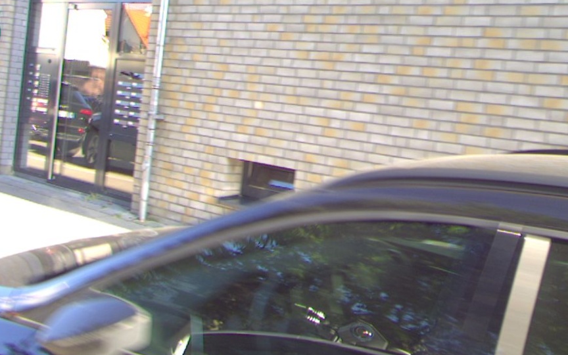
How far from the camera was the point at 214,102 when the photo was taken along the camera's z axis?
21.8 ft

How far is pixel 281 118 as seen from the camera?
19.9 feet

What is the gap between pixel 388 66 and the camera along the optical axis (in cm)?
531

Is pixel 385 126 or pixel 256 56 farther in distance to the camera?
pixel 256 56

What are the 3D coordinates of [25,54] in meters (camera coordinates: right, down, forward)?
(-3.50, -1.64, 9.41)

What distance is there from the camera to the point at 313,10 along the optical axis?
582cm

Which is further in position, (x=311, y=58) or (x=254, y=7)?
(x=254, y=7)

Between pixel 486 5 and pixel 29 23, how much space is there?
6814 millimetres

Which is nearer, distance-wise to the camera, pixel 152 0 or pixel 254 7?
pixel 254 7

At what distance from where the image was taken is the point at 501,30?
463 cm

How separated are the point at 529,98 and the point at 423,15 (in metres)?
1.13

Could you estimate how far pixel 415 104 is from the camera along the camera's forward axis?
5122mm

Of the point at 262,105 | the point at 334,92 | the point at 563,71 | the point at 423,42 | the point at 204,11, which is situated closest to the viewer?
the point at 563,71

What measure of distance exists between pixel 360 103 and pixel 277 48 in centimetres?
108

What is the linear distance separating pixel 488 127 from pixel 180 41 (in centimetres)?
360

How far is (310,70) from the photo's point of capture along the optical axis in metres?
5.82

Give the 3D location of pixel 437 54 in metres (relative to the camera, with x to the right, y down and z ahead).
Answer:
(1.22, -0.94, 4.99)

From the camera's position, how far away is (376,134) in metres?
5.36

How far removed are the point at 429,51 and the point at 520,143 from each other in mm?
1041

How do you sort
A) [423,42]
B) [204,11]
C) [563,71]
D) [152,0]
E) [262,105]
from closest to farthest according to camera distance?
[563,71]
[423,42]
[262,105]
[204,11]
[152,0]

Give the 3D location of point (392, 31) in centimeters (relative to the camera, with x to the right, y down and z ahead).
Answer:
(90, -116, 525)

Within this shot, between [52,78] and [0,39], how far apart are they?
1.11m

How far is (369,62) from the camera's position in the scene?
541 centimetres
